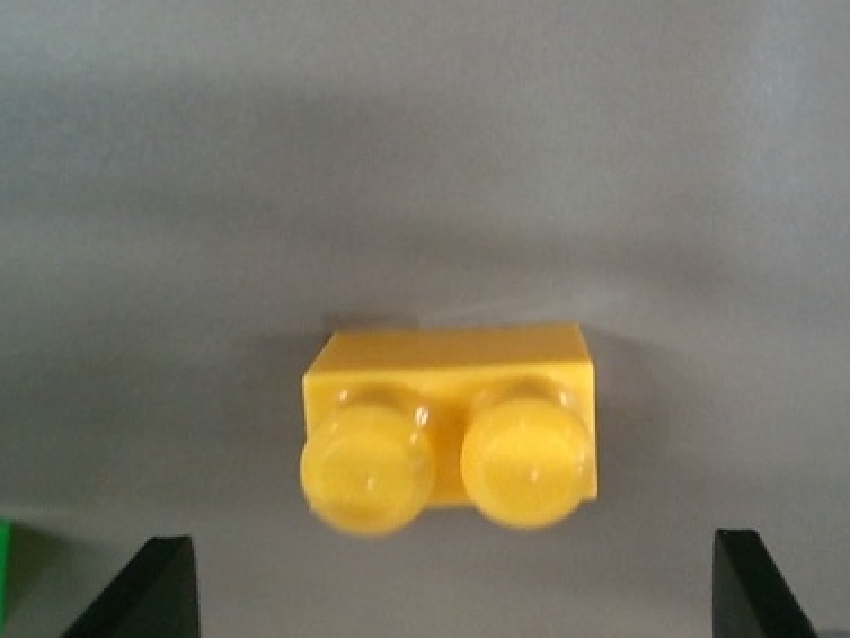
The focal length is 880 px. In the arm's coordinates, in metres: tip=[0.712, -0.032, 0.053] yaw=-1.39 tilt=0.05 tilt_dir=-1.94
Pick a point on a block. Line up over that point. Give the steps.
Block: pixel (425, 418)
Where the gripper would land: (461, 499)
Error right in the image ≈ -0.008 m
Error up in the image ≈ 0.016 m
Image right, in the arm's axes = (cos(yaw), sin(yaw)) = (cos(-1.39), sin(-1.39)) = (0.180, -0.984)
Image up, in the arm's axes = (-sin(yaw), cos(yaw)) = (0.984, 0.180)
Move = error right × image right + error up × image up = -0.008 × (0.180, -0.984) + 0.016 × (0.984, 0.180) = (0.014, 0.011) m
Target = tip + move = (0.712, -0.032) + (0.014, 0.011) = (0.726, -0.021) m
Distance to move = √(0.014² + 0.011²) = 0.018 m
Lined up to begin with (within 0.02 m)? 0.018 < 0.02, so yes
